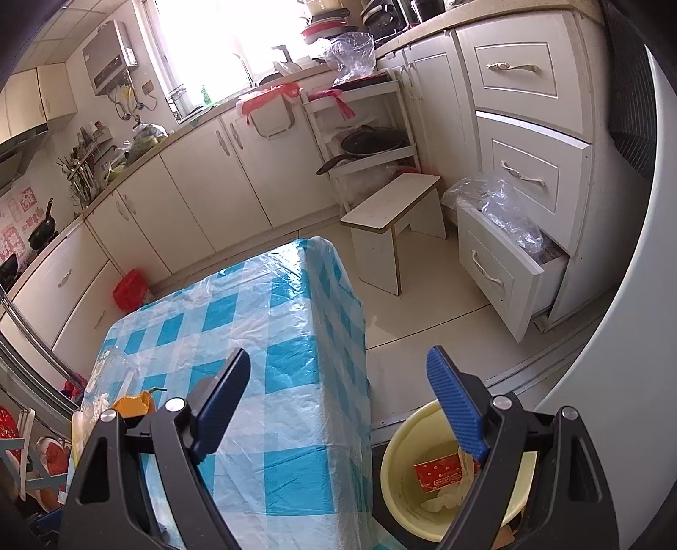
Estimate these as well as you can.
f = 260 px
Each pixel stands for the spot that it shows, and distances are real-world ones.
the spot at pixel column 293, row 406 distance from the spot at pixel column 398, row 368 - 51 centimeters
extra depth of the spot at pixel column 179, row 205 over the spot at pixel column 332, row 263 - 61 centimeters
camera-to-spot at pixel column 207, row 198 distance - 116 centimeters
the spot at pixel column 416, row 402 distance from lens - 57 centimeters
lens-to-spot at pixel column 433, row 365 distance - 11 centimeters
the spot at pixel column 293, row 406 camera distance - 20 centimeters
